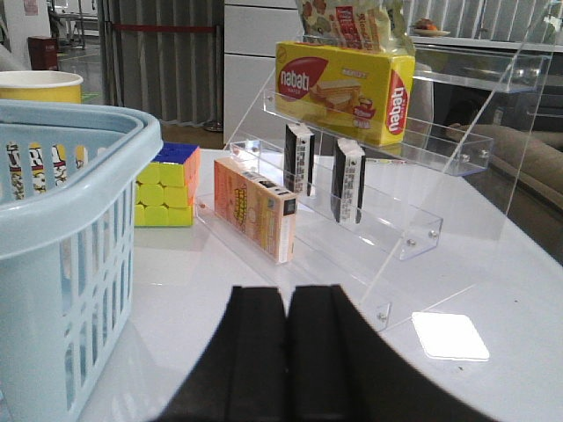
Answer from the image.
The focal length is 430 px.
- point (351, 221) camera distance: 440 millimeters.
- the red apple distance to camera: Can't see any red apple.
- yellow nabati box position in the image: (343, 79)
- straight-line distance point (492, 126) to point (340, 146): 137 millimeters.
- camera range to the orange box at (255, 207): 506 millimeters.
